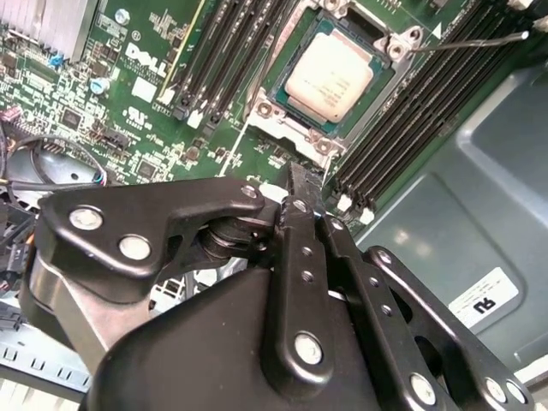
Operator: For the log: distance between the spot at (84, 123) and the spot at (317, 262)? I need it in centimetres. Number only.
Robot: 20.9
Operator: Is it the case that the spot at (186, 286) is closer to the camera than the spot at (317, 262)?
Robot: No.
Operator: Is the spot at (91, 317) or the spot at (84, 123) the nearer one?
Robot: spot at (91, 317)
Operator: What distance is the spot at (355, 314) from the camera at? I need it in centimetres. Number only.
Robot: 8.6
Operator: I want to know how far the spot at (311, 352) is from the camera. I need it in centimetres. Number only.
Robot: 6.3
Operator: i need the depth for the spot at (497, 116)
I need it in centimetres. Number only.
Robot: 20.4
Operator: Between the spot at (186, 286) and the spot at (355, 314), what's the distance? I need it in centimetres. Number only.
Robot: 15.8
